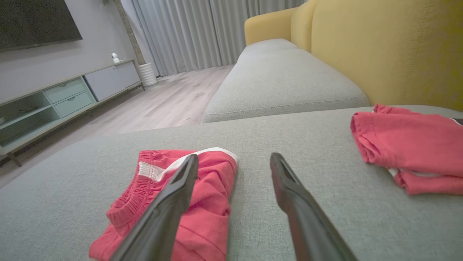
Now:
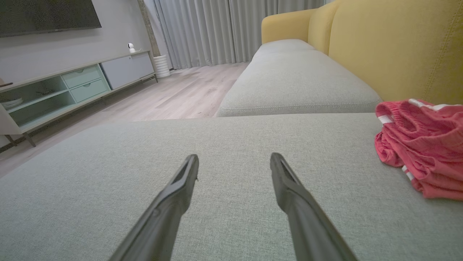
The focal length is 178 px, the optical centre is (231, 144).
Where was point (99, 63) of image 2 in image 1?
[82, 75]
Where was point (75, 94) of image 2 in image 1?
[59, 108]
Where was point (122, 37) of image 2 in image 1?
[104, 48]
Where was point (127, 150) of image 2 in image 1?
[107, 167]
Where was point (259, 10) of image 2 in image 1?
[241, 12]
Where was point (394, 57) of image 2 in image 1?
[372, 51]
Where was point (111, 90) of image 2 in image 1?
[97, 102]
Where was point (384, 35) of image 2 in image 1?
[362, 30]
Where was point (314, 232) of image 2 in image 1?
on the gripper
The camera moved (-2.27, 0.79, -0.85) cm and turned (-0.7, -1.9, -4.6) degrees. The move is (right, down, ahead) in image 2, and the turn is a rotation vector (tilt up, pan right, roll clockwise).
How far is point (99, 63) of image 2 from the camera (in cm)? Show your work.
Match in image 1: (82, 75)
Lens distortion: too large to triangulate
Depth by eye ≈ 196.3 cm
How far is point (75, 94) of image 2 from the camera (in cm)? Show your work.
Match in image 1: (59, 108)
Lens distortion: too large to triangulate
Depth by eye ≈ 176.3 cm
